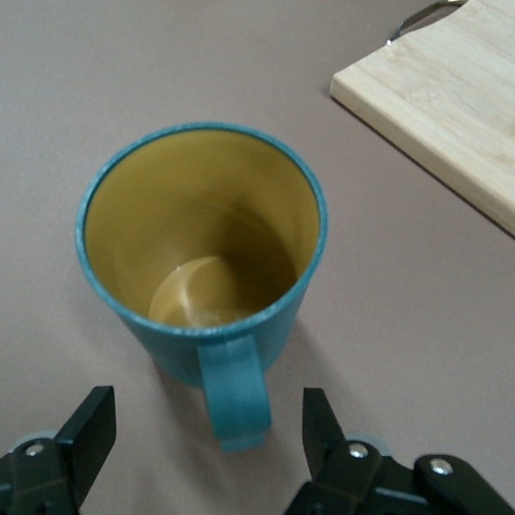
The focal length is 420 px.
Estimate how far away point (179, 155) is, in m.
0.168
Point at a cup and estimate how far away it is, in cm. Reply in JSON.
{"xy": [201, 225], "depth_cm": 21.4}
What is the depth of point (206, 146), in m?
0.166
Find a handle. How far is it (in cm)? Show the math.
Pixel: (234, 385)
Opposite edges: (206, 400), (265, 387)
Size in pixels = √((265 - 206)² + (400 - 387)²) = 60 px
Real size ≈ 1.8 cm
Distance = focal length × real size / size in pixels = 420 × 1.8 / 60 = 12.6 cm
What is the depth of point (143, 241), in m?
0.195
